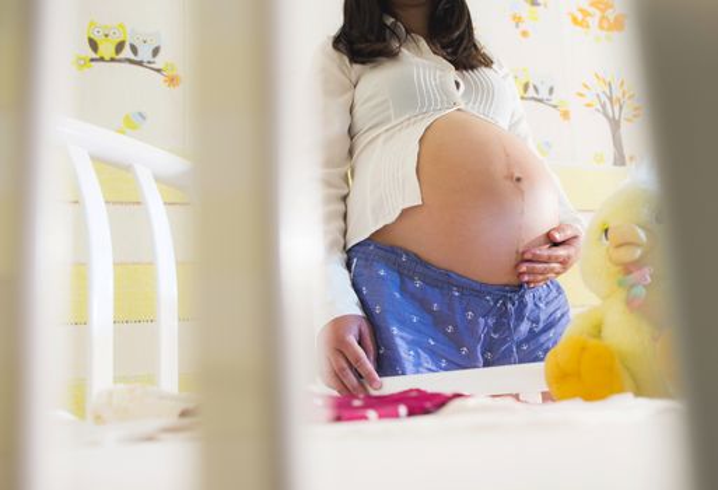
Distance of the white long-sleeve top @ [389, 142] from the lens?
About 214.5 cm
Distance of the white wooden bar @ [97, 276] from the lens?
About 206.4 cm
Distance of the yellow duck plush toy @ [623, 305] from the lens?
About 158.9 cm
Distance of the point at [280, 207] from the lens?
About 97.8 cm
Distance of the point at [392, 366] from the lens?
About 200.2 cm
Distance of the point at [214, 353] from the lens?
About 96.6 cm
